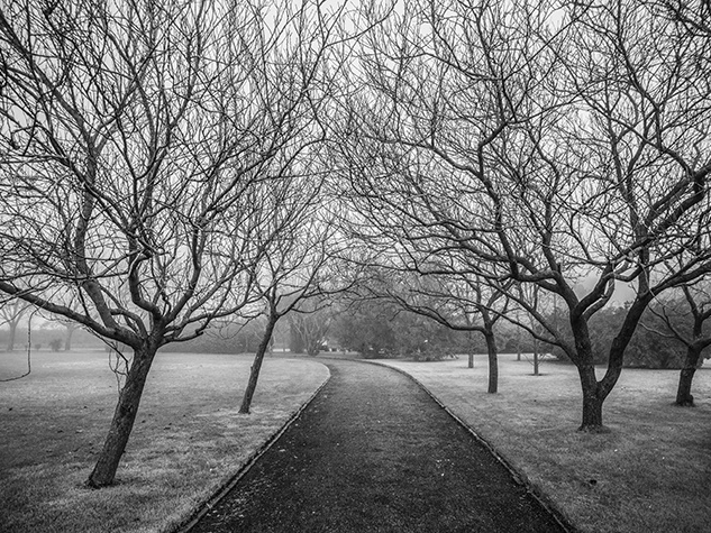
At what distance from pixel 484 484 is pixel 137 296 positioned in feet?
19.7

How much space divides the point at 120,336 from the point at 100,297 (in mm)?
656

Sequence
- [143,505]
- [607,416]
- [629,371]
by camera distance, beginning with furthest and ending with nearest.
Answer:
[629,371] > [607,416] > [143,505]

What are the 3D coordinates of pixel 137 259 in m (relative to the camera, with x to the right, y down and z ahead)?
(-2.21, -0.07, 4.00)

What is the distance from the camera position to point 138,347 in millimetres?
6121

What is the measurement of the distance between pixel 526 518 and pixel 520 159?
17.6 ft

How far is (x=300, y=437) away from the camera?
8.77 meters

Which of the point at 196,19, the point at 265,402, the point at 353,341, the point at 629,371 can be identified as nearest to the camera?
the point at 196,19

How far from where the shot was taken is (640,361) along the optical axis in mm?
25879

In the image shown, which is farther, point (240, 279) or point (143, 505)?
point (240, 279)

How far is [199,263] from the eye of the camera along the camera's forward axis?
6181mm

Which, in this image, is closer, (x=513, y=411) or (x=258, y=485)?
(x=258, y=485)

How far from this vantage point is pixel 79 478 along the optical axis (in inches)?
244

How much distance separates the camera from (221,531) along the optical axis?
4614mm

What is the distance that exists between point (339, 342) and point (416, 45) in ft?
133

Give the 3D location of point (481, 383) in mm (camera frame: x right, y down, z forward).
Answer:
(6222, 5745, 18410)

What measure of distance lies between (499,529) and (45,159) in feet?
20.2

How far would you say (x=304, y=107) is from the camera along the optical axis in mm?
5808

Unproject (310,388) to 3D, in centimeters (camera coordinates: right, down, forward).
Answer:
(-186, 518, 1621)

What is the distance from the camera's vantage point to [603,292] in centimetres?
857

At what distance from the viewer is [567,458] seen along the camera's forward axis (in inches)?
269

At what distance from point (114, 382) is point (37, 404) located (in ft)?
20.7

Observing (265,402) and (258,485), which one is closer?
(258,485)
